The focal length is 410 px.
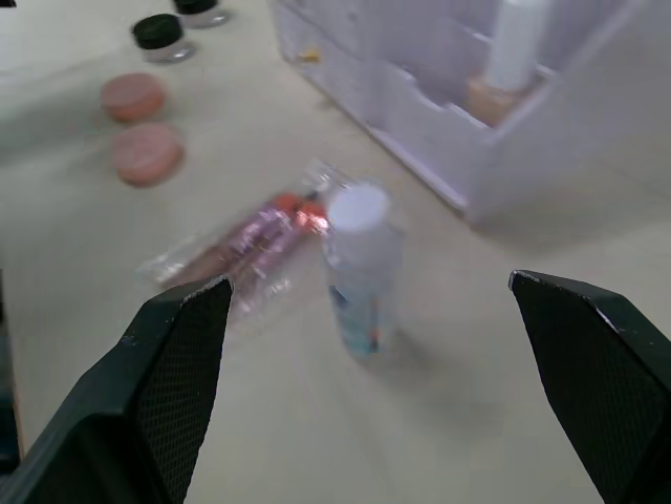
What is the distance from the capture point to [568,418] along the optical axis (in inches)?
3.06

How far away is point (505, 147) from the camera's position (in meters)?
0.208

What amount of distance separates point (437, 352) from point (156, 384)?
0.523 feet

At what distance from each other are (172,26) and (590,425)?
0.465 meters

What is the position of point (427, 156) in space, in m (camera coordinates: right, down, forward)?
(0.060, -0.060, 0.263)

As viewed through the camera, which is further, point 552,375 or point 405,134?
point 405,134

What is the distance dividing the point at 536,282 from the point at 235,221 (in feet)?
0.695

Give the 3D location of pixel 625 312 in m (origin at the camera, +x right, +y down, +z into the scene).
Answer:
(0.050, 0.011, 0.070)

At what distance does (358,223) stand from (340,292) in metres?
0.038

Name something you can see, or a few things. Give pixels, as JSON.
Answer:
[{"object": "clear bottle", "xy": [362, 263]}]

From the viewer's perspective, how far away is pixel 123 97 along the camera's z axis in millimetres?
358

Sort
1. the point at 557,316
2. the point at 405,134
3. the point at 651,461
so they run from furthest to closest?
the point at 405,134 → the point at 557,316 → the point at 651,461

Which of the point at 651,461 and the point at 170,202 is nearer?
the point at 651,461

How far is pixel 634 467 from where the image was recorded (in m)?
0.061

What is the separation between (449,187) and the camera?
0.254 m

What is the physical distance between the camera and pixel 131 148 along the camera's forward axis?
0.311 metres

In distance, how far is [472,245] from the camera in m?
0.240

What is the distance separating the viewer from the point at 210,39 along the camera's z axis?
0.430 metres
